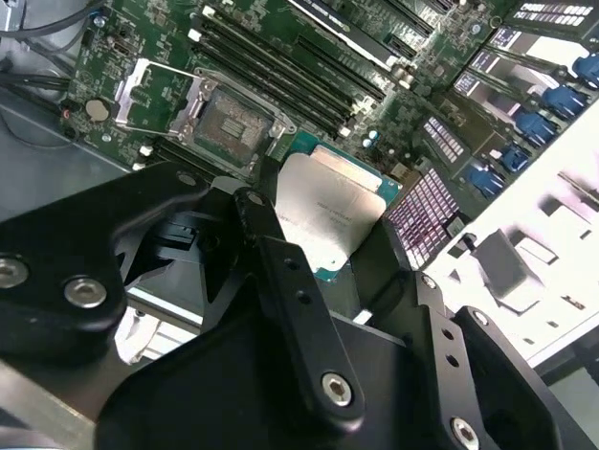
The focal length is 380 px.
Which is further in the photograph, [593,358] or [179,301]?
[593,358]

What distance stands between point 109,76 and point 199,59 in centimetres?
8.4

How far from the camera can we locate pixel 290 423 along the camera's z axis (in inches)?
2.39

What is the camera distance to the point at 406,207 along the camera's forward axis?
339 mm

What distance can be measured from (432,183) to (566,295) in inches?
11.97

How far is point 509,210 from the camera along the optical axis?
22.3 centimetres

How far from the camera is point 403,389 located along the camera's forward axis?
3.09 inches

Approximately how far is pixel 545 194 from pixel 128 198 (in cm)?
43.1

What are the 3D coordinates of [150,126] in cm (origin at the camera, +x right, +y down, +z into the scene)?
(-14.1, -9.3, 35.6)

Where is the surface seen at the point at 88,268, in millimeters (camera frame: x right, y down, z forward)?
(-37, 8, 65)

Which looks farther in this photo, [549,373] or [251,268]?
[549,373]

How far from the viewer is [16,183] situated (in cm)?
28.5

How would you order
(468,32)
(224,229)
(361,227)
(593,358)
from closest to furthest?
(224,229), (361,227), (468,32), (593,358)

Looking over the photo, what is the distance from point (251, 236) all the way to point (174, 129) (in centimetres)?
28.8

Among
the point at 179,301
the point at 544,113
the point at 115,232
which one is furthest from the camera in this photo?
the point at 179,301

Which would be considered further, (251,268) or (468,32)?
(468,32)

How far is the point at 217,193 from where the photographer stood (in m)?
0.115

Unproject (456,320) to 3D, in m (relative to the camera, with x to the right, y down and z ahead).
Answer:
(0.046, 0.028, 0.111)

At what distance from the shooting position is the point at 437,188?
1.009 feet

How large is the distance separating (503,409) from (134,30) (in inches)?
14.05

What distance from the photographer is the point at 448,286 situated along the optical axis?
0.471m

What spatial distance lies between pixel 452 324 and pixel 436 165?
0.825 ft

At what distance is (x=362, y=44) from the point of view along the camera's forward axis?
251 millimetres
